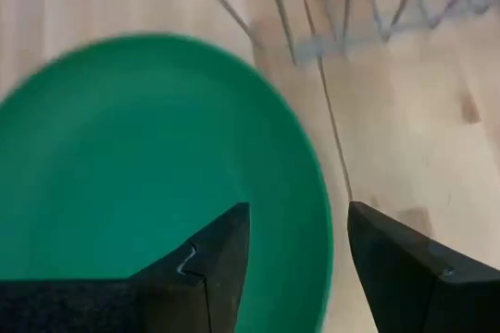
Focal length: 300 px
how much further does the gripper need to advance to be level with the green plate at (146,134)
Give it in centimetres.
Roughly 11.2 cm.
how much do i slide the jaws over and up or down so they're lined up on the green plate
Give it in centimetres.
10.6 cm left and 0.0 cm up in the gripper frame.
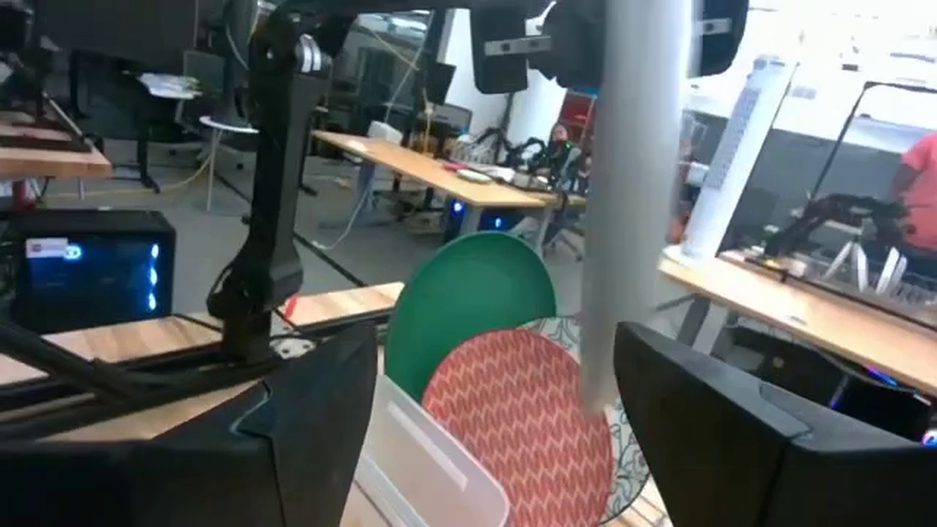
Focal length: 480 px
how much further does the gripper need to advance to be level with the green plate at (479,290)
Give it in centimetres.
Roughly 39.1 cm.
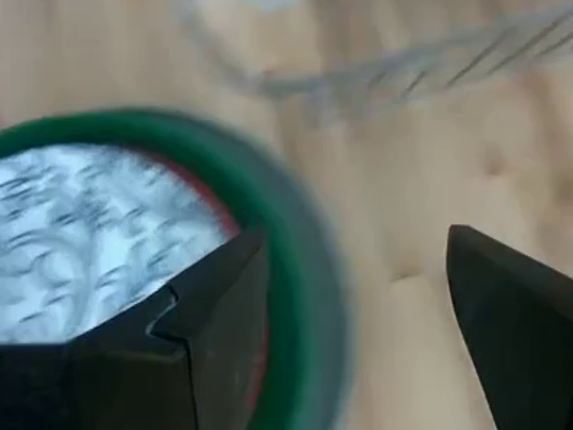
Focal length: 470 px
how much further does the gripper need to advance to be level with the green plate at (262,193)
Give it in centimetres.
Roughly 14.1 cm.
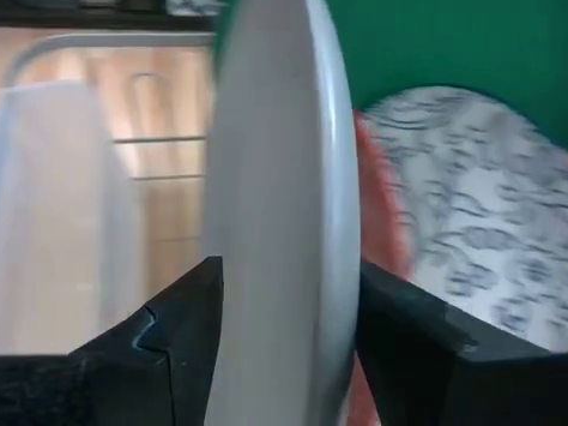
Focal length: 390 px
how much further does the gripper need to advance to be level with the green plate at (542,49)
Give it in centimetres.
Roughly 12.7 cm.
